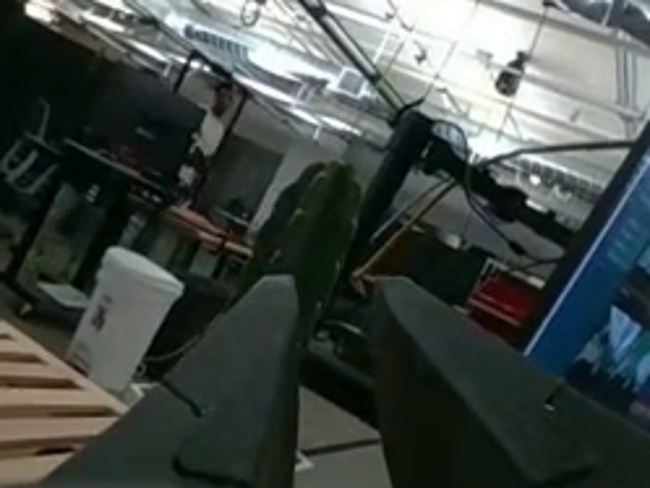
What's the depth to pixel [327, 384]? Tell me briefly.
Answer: Roughly 1.42 m.
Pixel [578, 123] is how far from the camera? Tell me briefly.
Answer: Close to 4.97 m.
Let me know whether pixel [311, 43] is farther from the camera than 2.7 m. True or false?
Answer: true
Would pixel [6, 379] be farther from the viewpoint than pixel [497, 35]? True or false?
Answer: false
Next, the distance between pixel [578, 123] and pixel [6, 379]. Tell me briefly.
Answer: Around 4.91 m.
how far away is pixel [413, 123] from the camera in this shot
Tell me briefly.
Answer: 1.44 m, roughly.
